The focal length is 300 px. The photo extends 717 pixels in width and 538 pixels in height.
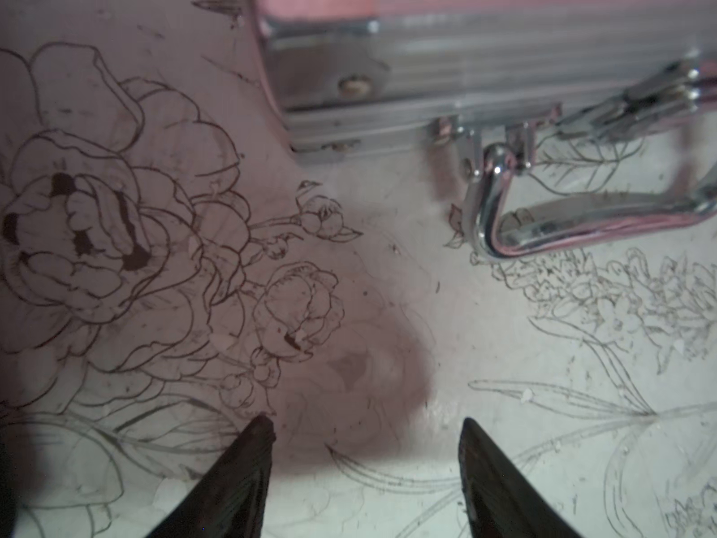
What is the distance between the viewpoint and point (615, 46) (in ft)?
0.185

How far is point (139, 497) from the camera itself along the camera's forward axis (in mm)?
103

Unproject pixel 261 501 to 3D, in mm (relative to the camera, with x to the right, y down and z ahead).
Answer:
(-28, 63, 89)

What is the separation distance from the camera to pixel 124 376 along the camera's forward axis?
0.326 ft

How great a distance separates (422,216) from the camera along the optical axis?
105mm

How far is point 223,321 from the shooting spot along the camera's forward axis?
10.1 centimetres

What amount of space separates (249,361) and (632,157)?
0.158 m

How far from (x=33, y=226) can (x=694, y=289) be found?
237 millimetres

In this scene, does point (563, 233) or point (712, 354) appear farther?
point (712, 354)

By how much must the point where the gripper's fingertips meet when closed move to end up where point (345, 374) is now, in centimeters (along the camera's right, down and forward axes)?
(-0.8, -1.4, 1.1)

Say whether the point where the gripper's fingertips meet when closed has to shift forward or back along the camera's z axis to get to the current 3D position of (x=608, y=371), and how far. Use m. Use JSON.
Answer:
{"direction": "forward", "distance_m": 0.021}

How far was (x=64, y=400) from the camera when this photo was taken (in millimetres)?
98

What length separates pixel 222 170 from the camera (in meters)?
0.097

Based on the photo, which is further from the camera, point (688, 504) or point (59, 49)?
point (688, 504)

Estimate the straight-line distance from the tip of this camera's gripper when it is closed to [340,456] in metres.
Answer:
0.021

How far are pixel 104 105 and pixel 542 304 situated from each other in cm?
15.9

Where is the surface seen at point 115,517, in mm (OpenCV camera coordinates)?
(-80, 77, 103)

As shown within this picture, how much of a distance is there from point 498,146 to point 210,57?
3.55 inches

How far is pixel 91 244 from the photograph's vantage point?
95 millimetres

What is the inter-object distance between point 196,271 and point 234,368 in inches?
1.27

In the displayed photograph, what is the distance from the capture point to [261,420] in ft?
0.305

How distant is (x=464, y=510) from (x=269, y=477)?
2.96 inches

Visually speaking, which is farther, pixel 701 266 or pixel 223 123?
pixel 701 266

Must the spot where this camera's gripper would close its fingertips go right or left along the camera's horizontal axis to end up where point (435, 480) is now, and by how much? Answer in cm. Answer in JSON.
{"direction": "right", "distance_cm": 2.6}

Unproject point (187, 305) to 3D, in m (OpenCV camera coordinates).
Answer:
(-0.055, 0.011, 0.099)
